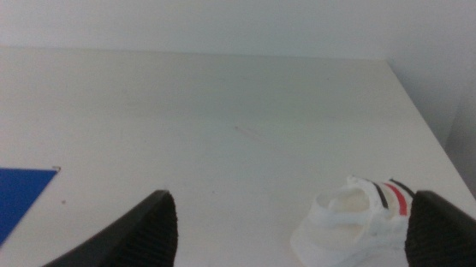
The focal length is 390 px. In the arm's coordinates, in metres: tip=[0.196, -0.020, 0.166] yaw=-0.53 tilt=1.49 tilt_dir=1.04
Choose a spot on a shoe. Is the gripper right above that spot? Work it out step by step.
Shoe: at (359, 221)
Spot straight below the gripper: below the picture
Gap right in the picture ≈ 0.056 m
Gap up in the picture ≈ 0.134 m
Picture right, in the arm's axes = (cos(yaw), sin(yaw)) = (cos(-0.53), sin(-0.53)) = (0.863, -0.506)
Picture up, in the arm's axes = (-sin(yaw), cos(yaw)) = (0.506, 0.863)
Move = gap right × picture right + gap up × picture up = 0.056 × (0.863, -0.506) + 0.134 × (0.506, 0.863) = (0.116, 0.087) m
Goal = tip + move = (0.196, -0.020) + (0.116, 0.087) = (0.312, 0.067) m
Length of the move = √(0.116² + 0.087²) = 0.145 m
Lined up (within 0.02 m)? 0.145 ≥ 0.02, so no
